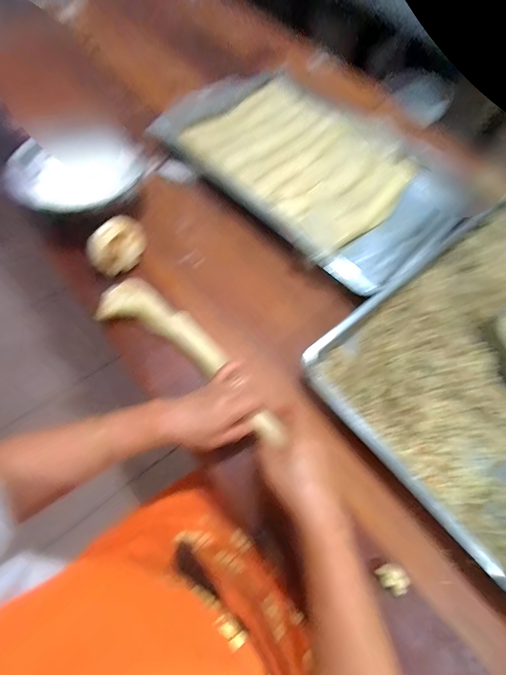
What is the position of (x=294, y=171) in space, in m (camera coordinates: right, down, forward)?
(0.089, -0.360, 0.677)

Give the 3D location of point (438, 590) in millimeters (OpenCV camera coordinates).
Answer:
(232, 315, 390)

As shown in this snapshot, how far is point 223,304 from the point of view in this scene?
551 mm

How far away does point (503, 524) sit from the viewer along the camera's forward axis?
1.368 feet

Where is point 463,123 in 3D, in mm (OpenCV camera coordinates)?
(939, -955, 1397)

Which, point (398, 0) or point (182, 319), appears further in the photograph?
point (398, 0)

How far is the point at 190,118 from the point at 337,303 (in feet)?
1.822

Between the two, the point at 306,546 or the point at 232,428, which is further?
the point at 232,428

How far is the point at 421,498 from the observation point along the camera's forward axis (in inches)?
16.20

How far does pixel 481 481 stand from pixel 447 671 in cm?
21.9

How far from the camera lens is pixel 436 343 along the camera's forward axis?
470mm

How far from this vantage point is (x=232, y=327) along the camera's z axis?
0.532 metres

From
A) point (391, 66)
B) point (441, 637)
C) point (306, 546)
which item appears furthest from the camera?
point (391, 66)

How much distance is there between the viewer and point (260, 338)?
529 mm

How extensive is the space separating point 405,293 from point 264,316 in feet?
0.806

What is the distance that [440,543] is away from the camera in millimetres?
411

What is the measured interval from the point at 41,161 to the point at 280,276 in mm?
548

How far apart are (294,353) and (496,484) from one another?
334 millimetres

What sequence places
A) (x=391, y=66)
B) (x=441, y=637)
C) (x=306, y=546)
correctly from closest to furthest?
(x=306, y=546) → (x=441, y=637) → (x=391, y=66)

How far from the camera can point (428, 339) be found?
1.573 feet

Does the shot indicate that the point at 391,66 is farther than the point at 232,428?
Yes

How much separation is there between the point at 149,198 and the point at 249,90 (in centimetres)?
41.2

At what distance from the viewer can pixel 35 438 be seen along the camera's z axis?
0.341 m
